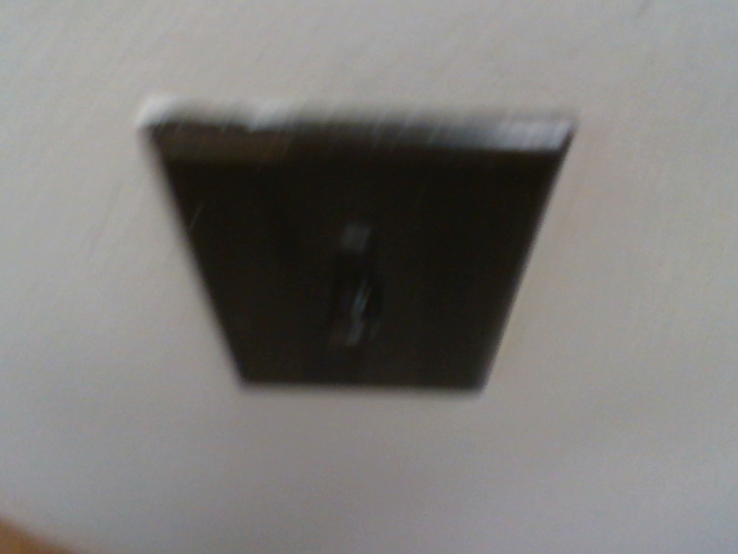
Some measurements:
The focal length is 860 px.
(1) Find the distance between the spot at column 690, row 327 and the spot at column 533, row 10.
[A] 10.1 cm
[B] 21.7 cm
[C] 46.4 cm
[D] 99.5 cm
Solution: [A]
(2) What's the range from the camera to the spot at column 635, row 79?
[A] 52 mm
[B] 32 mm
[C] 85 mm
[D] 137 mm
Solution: [D]
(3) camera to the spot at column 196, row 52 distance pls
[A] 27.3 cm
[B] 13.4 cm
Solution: [B]
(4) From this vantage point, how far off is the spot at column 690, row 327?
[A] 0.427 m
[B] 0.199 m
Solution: [B]
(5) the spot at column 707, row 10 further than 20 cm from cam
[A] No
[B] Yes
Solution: [A]
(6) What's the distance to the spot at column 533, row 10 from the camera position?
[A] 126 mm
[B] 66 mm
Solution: [A]
